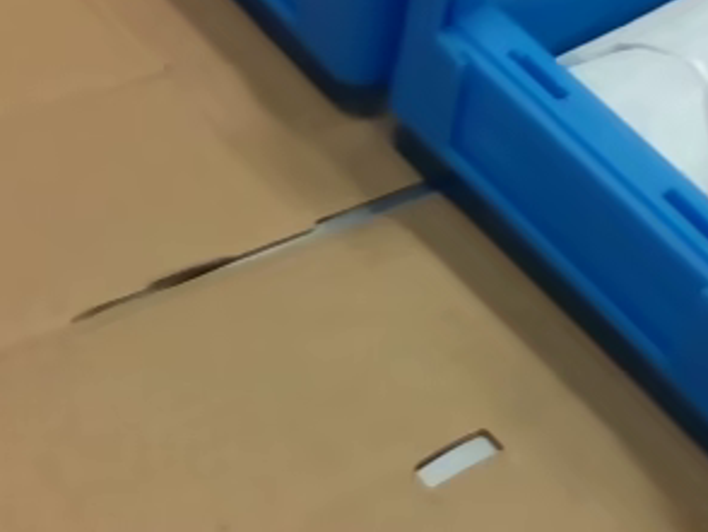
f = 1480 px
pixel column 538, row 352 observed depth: 41.4 cm
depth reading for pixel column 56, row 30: 45.3 cm
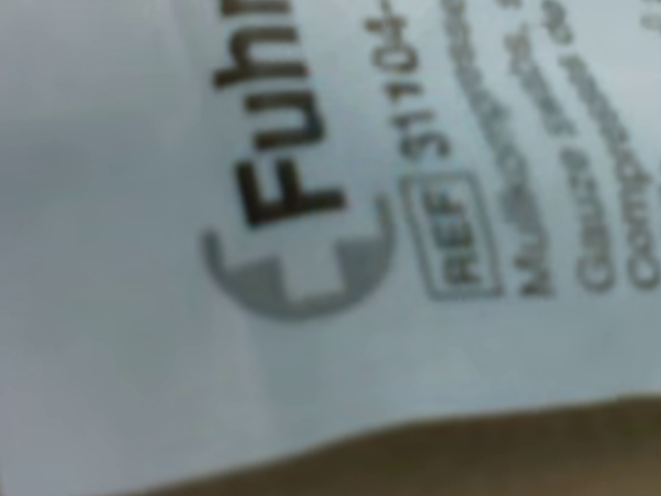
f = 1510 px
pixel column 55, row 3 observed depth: 9.0 cm
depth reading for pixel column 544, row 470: 11.2 cm
